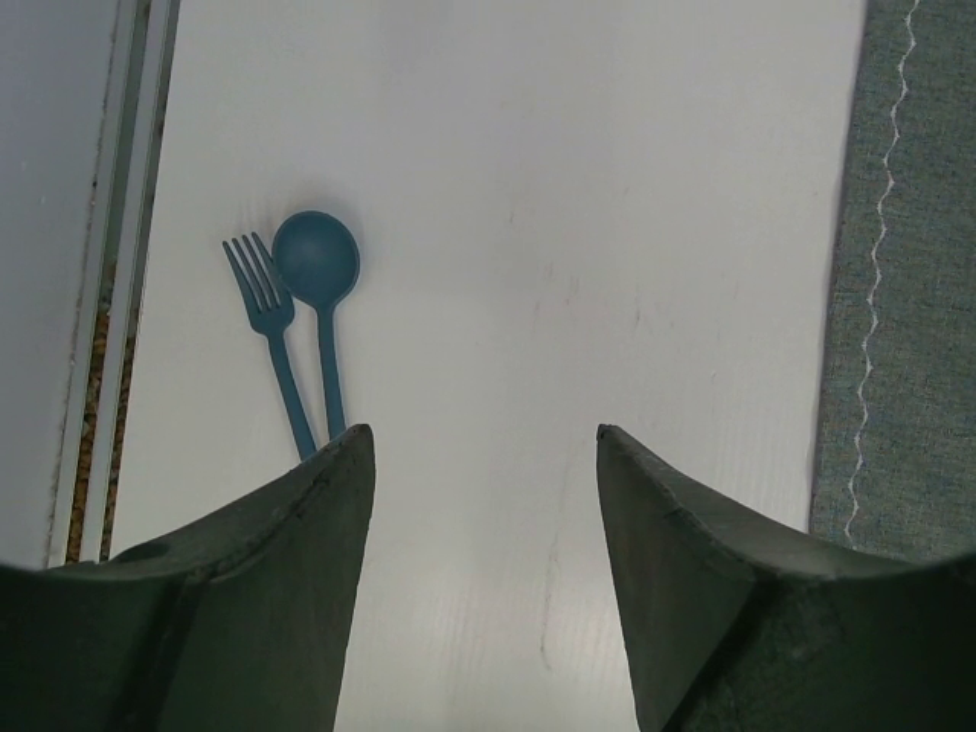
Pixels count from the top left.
(1) Gripper needs to go left or right to reach the teal plastic spoon?
Solution: left
(2) Along the gripper's forward direction, how far do the fingertips have left to the grey cloth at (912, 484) (mm)? Roughly is fine.
Solution: around 57 millimetres
(3) left or right for the grey cloth
Solution: right
(4) How deep is the teal plastic spoon relative to the fingertips, in the gripper's pointing direction (mm)? Roughly is fine.
Solution: around 140 millimetres
(5) The blue fork right of the gripper?
Solution: no
(6) How far should the end effector advance along its axis to be level with the blue fork (mm)? Roughly is fine.
Solution: around 131 millimetres
